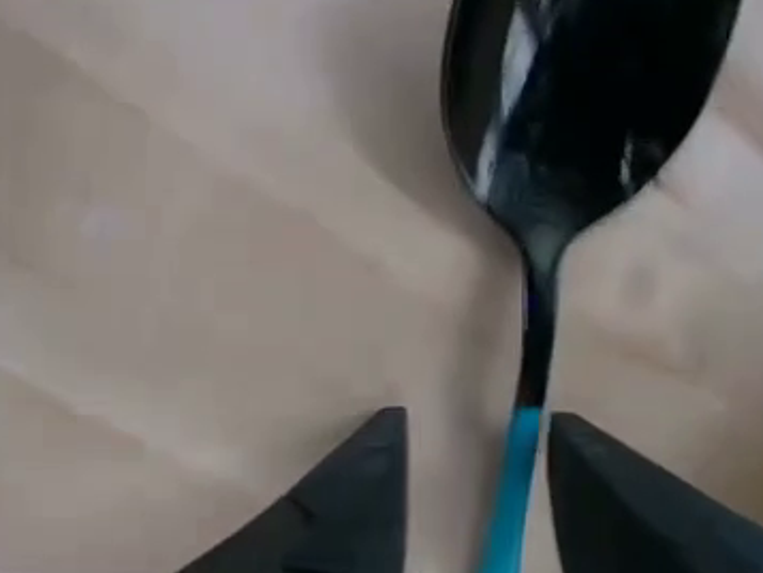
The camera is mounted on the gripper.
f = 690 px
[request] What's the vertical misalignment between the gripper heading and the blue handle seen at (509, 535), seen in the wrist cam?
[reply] Down by 0.018 meters.
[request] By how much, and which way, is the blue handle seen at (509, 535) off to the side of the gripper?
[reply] Right by 0.004 meters.
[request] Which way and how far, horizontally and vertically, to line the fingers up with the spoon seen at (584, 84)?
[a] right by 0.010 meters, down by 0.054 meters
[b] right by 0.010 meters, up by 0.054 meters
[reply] b
